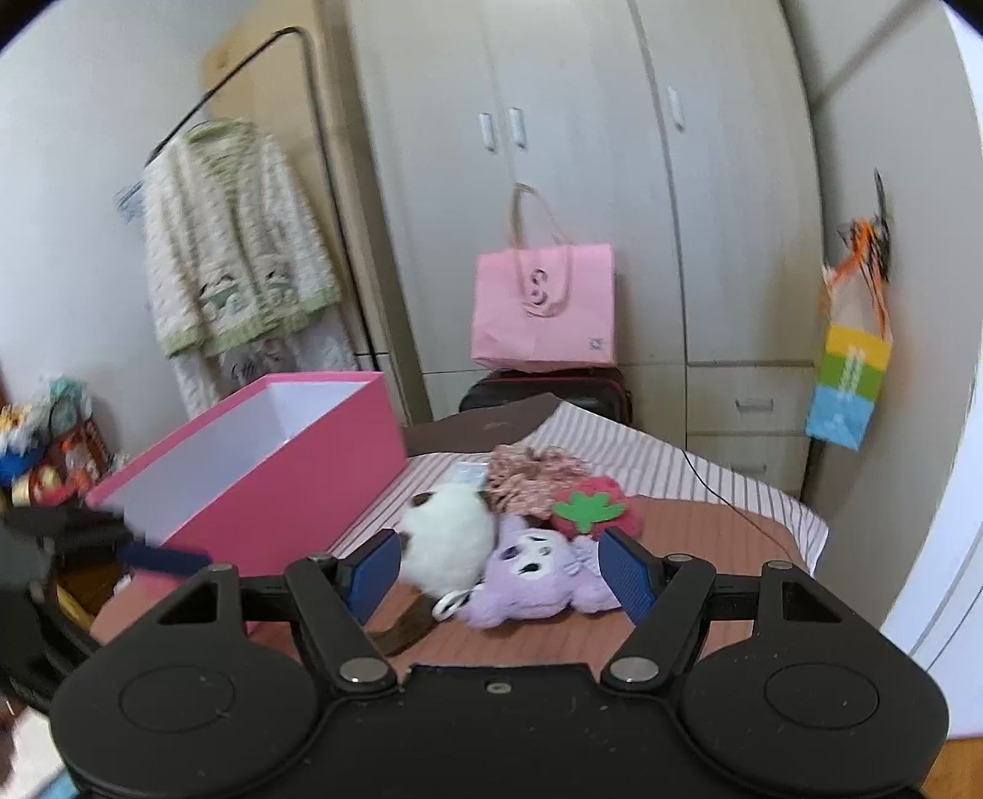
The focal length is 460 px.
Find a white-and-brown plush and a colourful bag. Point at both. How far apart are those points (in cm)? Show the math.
White-and-brown plush: at (452, 538), depth ≈ 29.4 cm
Colourful bag: at (851, 381), depth ≈ 50.5 cm
Difference in the image plane ≈ 55.3 cm
Depth difference = 50.5 - 29.4 = 21.1 cm
Distance = √(difference in the image plane² + depth difference²) = √(55.3² + 21.1²) = 59.2 cm
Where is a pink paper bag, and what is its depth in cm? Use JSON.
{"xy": [544, 307], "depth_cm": 93.1}
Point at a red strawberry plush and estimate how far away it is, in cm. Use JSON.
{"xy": [593, 504], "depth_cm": 32.8}
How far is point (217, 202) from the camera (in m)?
0.913
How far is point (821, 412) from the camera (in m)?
0.567
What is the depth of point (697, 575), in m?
0.088
